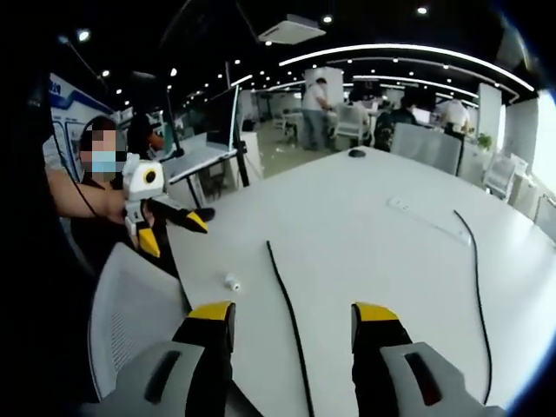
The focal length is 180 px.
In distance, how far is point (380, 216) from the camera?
0.46 metres

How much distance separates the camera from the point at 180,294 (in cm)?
31.5

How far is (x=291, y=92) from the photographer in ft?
15.46

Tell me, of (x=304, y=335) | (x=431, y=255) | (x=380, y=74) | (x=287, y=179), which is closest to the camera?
(x=304, y=335)

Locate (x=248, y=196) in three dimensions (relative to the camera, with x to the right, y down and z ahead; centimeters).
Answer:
(-13.1, -6.6, 62.0)

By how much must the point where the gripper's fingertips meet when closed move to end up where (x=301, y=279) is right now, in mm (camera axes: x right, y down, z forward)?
(23, 57, 203)

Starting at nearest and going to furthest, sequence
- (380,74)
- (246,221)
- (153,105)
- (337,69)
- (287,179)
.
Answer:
1. (246,221)
2. (287,179)
3. (153,105)
4. (380,74)
5. (337,69)

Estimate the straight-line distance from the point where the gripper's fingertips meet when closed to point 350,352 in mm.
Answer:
179

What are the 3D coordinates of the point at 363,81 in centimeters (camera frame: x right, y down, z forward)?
(144.4, -251.9, 252.8)

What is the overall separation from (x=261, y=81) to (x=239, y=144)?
5.56 metres

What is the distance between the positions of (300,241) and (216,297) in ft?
0.72

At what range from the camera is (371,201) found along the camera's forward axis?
52.6 cm

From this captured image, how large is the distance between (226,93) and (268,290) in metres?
0.67

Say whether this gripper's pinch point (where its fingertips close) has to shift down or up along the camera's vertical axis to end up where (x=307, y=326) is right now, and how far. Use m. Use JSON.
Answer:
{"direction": "down", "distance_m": 0.110}

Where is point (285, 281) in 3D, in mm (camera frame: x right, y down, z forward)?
(-2, 122, 330)

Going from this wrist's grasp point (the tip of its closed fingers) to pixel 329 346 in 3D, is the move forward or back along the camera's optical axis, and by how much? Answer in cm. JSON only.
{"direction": "forward", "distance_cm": 9.0}

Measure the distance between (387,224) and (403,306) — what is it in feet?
0.78

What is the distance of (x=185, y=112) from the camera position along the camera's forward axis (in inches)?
147.89

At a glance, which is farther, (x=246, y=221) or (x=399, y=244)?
(x=246, y=221)

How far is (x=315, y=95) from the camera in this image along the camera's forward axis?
9.285 feet

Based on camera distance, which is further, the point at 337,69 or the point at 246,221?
the point at 337,69

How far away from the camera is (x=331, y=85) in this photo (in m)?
4.16

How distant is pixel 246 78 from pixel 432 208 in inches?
239.99

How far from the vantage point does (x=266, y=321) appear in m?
0.26

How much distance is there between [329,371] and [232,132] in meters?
0.67

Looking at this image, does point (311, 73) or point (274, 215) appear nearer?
point (274, 215)

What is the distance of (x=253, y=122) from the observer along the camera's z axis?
5010 mm
